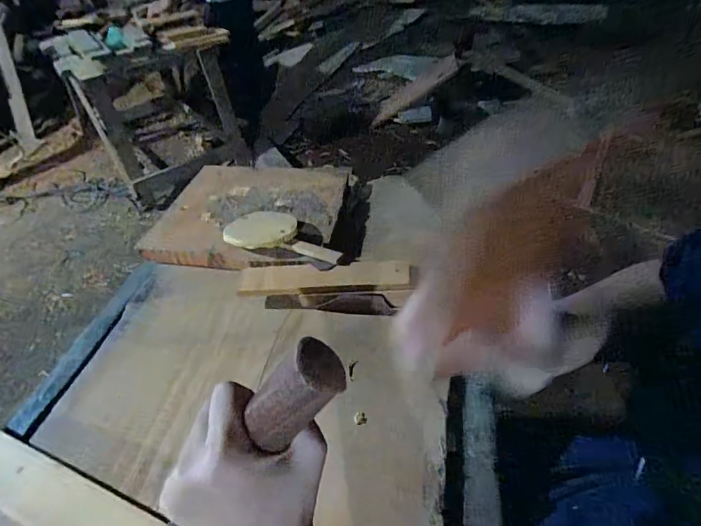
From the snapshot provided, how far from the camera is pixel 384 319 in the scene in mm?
513

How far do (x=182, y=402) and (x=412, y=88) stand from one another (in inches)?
90.51

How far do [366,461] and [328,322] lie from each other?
170 millimetres

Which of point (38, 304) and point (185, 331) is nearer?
point (185, 331)

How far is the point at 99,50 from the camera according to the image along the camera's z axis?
5.831ft

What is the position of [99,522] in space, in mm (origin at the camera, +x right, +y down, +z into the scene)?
(-207, 214, 352)

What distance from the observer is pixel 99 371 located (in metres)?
0.493

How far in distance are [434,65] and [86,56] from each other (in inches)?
67.24

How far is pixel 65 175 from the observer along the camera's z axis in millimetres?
2393

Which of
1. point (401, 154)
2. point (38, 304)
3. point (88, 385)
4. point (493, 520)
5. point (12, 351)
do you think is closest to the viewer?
point (493, 520)

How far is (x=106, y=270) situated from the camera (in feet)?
5.758

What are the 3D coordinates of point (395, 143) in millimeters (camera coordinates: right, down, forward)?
(267, -717, 2560)

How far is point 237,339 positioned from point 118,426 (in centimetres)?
14.9

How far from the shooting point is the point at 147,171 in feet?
6.832

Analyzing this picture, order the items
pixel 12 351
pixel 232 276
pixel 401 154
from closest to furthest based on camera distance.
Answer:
pixel 232 276
pixel 12 351
pixel 401 154

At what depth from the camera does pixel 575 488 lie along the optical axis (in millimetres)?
390

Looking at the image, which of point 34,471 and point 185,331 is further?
point 185,331

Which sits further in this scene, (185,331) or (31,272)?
(31,272)

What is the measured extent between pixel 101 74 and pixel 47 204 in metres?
0.804

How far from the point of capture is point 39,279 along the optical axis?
1.659 metres

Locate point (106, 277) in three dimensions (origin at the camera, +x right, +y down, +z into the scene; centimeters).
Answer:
(-100.0, 5.9, 175.0)

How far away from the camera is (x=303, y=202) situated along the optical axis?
2.210ft

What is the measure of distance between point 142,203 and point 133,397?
179.6 cm
